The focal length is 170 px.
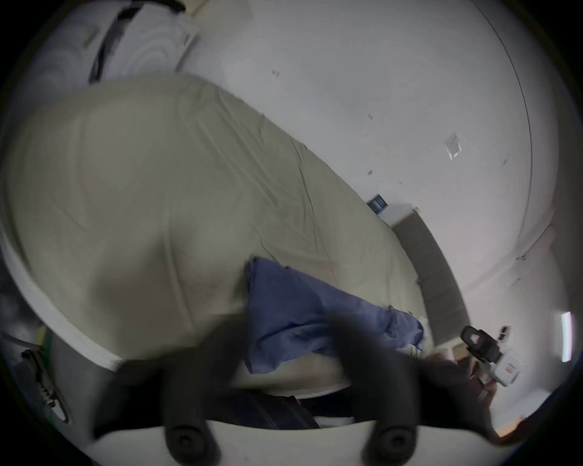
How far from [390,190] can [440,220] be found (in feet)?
2.816

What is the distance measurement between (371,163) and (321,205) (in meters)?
0.871

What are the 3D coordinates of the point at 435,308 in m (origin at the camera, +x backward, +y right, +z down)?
(-0.791, 0.933, 0.483)

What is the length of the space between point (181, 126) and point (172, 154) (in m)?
0.134

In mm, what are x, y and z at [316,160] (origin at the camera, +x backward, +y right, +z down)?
(-974, 152, -442)

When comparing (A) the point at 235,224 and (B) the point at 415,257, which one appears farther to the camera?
(B) the point at 415,257

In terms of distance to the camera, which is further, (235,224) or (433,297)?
(433,297)

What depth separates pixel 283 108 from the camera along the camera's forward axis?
0.918 metres

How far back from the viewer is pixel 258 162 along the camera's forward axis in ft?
1.522

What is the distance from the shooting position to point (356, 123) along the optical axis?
37.63 inches

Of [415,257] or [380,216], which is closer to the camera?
[415,257]

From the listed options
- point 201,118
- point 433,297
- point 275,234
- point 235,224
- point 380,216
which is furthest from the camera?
point 380,216

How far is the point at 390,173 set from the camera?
1196 millimetres

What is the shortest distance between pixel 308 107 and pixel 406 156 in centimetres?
83.0

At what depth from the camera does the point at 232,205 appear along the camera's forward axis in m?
0.305

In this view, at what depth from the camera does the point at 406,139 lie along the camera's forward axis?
3.200 ft

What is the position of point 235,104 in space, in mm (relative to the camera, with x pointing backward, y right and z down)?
(-677, -279, -645)

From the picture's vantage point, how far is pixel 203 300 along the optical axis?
0.185 meters

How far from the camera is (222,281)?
0.217 meters

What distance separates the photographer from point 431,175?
114.1 cm

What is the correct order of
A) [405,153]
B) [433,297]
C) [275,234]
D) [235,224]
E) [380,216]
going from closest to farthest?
[235,224] → [275,234] → [433,297] → [405,153] → [380,216]

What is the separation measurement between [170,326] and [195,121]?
1.626 feet

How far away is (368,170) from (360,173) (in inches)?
2.77
